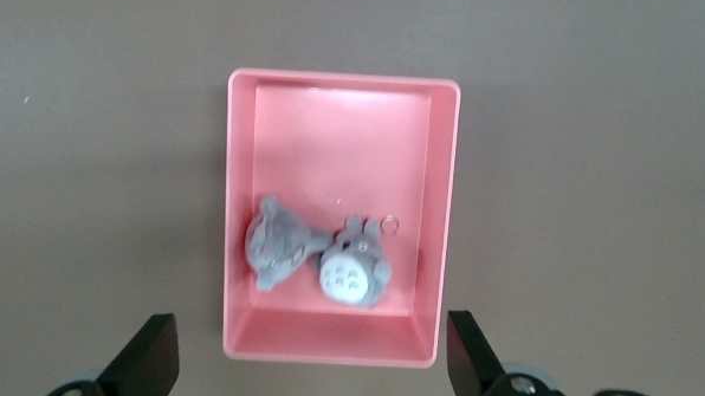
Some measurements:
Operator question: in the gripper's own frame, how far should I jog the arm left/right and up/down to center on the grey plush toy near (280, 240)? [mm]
left by 56 mm, then down by 82 mm
